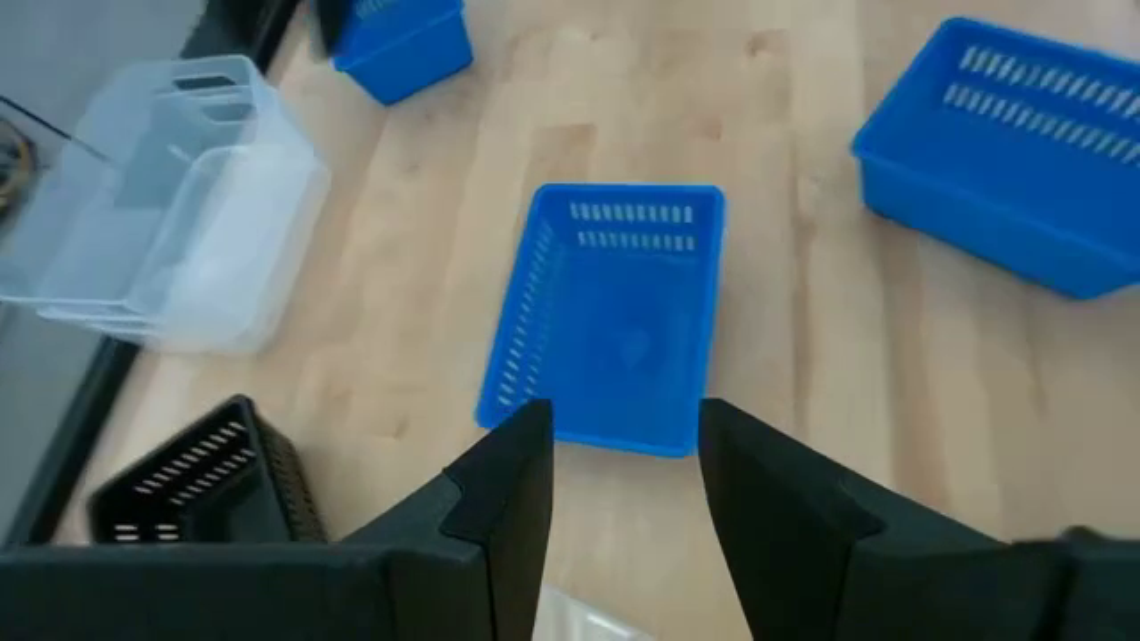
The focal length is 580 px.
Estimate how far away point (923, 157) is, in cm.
35.7
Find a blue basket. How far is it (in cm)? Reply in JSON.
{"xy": [602, 337], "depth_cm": 35.9}
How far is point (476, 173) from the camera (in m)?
0.443
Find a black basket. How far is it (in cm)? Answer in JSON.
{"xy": [216, 490], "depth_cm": 37.3}
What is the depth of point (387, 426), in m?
0.372
